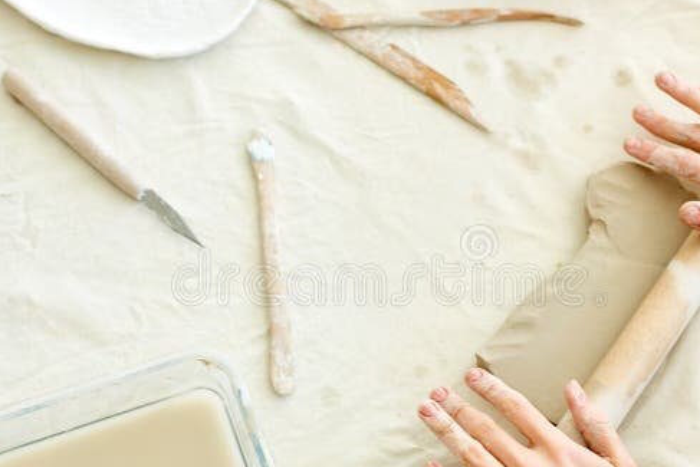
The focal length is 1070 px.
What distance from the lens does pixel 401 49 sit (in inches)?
44.2

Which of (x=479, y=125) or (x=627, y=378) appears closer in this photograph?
(x=627, y=378)

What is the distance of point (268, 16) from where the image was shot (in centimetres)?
114

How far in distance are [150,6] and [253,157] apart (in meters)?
0.20

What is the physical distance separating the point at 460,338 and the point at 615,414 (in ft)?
0.54

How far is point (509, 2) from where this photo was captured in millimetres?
1163

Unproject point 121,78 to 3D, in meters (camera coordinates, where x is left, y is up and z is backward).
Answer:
(0.23, 0.16, -1.09)

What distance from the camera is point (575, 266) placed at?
101 centimetres

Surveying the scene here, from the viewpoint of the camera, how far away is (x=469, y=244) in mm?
1046

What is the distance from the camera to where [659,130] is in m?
1.05

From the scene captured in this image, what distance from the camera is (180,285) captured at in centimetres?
101

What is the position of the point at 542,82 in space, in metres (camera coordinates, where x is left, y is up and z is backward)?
(-0.20, 0.16, -1.12)

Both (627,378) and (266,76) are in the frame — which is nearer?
(627,378)

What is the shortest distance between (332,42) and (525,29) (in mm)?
208

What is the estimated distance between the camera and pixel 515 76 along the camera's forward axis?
1123mm

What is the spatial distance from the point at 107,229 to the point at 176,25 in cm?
23

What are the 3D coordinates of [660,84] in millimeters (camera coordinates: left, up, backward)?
(-310, 149, -1067)

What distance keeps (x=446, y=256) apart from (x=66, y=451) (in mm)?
393

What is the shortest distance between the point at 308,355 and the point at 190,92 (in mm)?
298

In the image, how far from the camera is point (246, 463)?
0.94 meters
